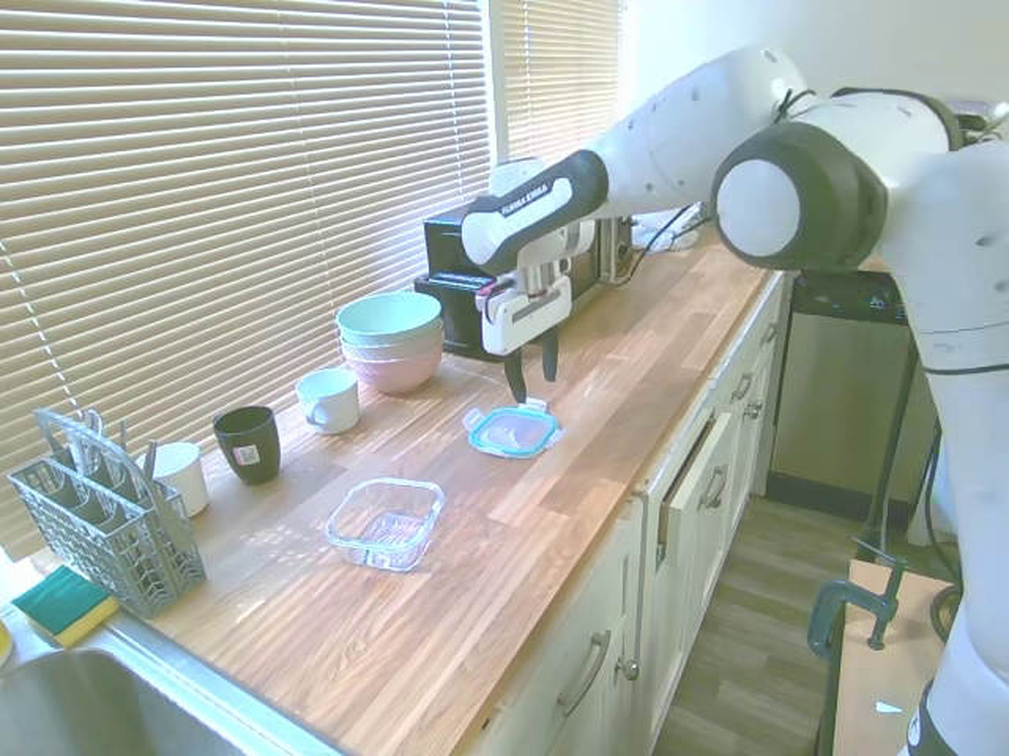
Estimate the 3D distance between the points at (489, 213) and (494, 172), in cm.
14.5
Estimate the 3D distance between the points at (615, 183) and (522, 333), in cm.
34.1
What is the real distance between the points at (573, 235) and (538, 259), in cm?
5.3
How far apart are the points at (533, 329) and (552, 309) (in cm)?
5.7
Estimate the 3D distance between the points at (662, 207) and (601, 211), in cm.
5.9
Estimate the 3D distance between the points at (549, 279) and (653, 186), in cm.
32.0
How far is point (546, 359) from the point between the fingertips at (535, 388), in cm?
5.2
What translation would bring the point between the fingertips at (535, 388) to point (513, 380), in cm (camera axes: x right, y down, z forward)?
-3.6, -1.3, -5.2
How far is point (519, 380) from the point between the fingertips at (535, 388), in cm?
6.7
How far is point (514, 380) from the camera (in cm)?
92.9
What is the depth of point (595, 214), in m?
0.621
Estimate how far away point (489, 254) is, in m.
0.732
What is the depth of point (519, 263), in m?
0.750
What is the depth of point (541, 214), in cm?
65.1
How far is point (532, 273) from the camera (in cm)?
86.5
